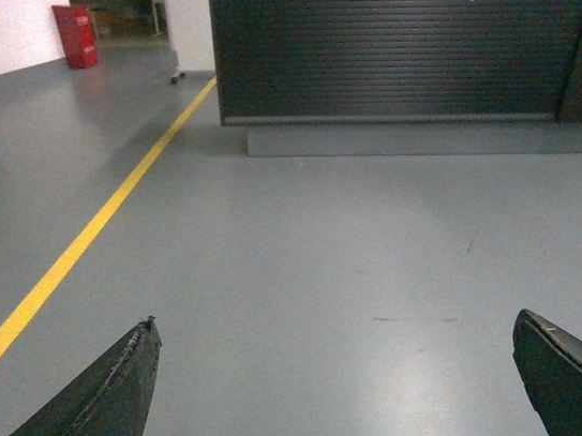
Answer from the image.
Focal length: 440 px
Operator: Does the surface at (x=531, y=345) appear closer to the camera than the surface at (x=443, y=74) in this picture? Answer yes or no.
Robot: Yes
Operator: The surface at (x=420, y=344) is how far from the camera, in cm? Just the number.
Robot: 85.8
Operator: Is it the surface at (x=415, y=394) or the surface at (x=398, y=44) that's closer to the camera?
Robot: surface at (x=415, y=394)
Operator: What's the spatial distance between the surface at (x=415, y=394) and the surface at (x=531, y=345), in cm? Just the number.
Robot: 75.0
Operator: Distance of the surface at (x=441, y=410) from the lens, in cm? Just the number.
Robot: 72.9
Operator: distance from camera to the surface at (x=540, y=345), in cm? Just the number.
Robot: 8.5
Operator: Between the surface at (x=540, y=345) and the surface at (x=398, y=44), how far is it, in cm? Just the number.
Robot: 171.0
